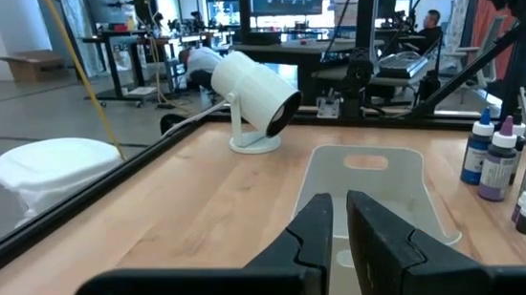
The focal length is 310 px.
Input: To tow the white cap seen at (482, 129) closer to the centre of the photo, which side of it should the rope be tied to, right or left?
Output: left
Input: Which way should a virtual pan shift the view, left or right, so that the white cap seen at (482, 129) drifts toward the centre?
Output: right
